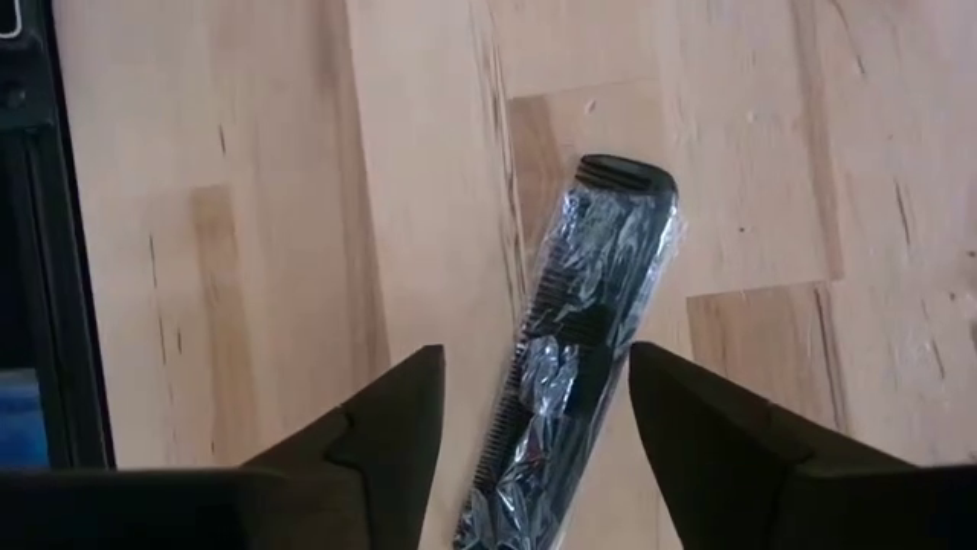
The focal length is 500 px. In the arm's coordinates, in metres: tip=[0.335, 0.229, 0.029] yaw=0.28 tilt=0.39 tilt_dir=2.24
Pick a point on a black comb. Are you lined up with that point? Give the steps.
Black comb: at (588, 306)
Going straight down, the gripper lands at: (552, 341)
Offset right in the picture ~ 0.010 m
Offset up in the picture ~ 0.010 m
Picture right, in the arm's axes = (cos(yaw), sin(yaw)) = (cos(0.28), sin(0.28)) = (0.961, 0.276)
Picture up, in the arm's axes = (-sin(yaw), cos(yaw)) = (-0.276, 0.961)
Move = offset right * picture right + offset up * picture up = 0.010 * (0.961, 0.276) + 0.010 * (-0.276, 0.961) = (0.007, 0.012) m
Goal = tip + move = (0.335, 0.229) + (0.007, 0.012) = (0.342, 0.241) m
Length of the move = sqrt(0.007**2 + 0.012**2) = 0.014 m
Lined up (within 0.02 m)? 0.014 < 0.02, so yes
